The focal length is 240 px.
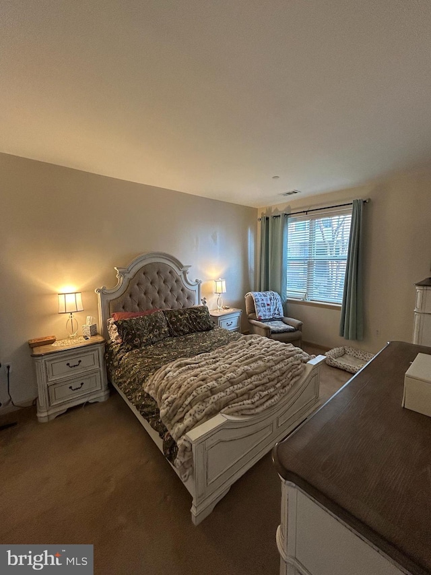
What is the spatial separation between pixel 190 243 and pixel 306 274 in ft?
6.88

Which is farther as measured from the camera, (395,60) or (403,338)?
(403,338)

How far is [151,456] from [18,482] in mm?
888

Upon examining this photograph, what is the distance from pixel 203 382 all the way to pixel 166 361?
1.89ft

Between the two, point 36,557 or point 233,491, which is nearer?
point 36,557

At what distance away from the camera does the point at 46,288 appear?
2.54 m

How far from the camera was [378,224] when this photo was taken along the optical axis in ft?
10.7

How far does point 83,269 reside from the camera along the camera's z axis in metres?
2.78

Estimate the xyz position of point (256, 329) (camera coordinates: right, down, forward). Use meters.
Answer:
(0.65, 0.68, 3.75)

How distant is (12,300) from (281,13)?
299 centimetres

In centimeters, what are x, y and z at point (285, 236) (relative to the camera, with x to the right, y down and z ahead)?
(127, -91, 423)

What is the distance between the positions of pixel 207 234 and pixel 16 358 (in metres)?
2.92

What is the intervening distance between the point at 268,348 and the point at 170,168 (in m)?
2.22

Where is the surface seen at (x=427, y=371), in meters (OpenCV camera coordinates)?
(0.78, 0.30, 0.86)

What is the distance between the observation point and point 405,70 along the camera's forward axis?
135cm

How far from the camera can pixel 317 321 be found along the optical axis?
4.00 metres

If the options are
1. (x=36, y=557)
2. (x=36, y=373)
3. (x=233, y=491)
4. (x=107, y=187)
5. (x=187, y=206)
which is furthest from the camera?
(x=187, y=206)

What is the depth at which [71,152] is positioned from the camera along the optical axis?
2.27 metres

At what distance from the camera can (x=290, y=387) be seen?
6.28ft

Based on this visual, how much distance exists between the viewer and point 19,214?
2344 millimetres

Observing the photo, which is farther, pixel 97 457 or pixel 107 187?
pixel 107 187

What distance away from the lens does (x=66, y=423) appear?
7.30 ft

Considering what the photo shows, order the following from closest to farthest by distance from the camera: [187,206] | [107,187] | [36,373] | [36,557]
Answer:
1. [36,557]
2. [36,373]
3. [107,187]
4. [187,206]
